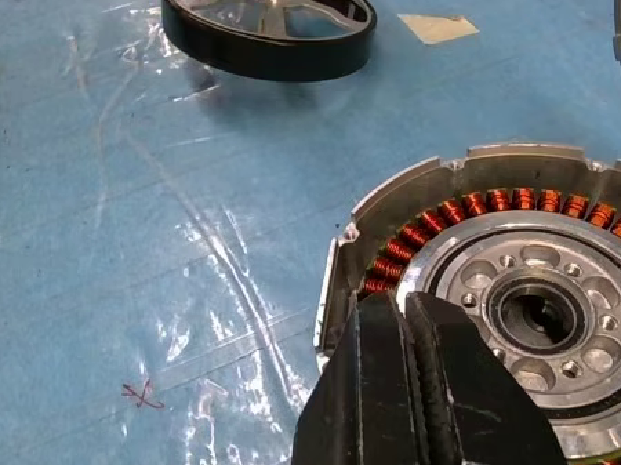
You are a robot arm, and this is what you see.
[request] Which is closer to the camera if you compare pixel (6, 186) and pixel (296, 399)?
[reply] pixel (296, 399)
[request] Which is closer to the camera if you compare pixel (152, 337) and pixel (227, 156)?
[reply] pixel (152, 337)
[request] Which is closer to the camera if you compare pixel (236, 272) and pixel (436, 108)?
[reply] pixel (236, 272)
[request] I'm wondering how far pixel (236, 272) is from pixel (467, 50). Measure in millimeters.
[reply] around 145 millimeters
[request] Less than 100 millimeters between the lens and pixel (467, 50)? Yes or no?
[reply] no
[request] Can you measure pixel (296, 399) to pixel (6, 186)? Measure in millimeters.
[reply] around 137 millimeters
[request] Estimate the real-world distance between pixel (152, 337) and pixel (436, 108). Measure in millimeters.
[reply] around 135 millimeters
